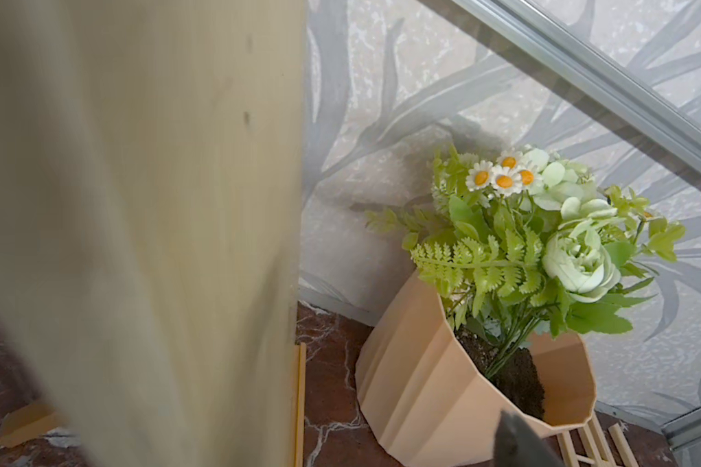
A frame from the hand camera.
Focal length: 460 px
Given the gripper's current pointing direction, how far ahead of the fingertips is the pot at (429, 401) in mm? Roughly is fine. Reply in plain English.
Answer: Projected onto the approach axis, the distance from the fingertips to the pot comes to 227mm.
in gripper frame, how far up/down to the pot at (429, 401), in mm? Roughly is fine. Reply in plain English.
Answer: The TCP, moving up or down in the gripper's own frame to center on the pot at (429, 401), needs to go 272mm down.
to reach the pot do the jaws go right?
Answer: Yes
